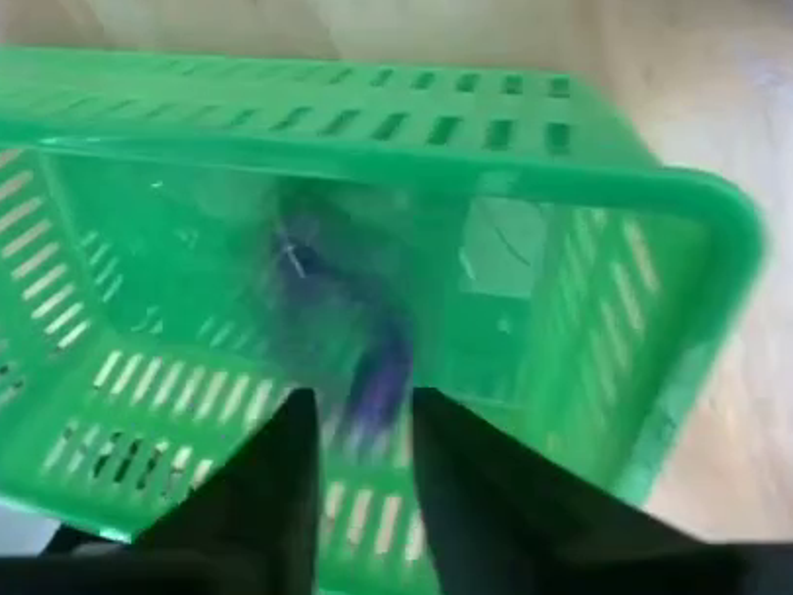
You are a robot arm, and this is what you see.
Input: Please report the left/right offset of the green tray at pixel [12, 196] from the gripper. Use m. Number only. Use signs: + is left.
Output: +0.081
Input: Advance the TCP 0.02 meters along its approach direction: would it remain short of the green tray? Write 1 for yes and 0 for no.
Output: 1
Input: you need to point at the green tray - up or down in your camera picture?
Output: up
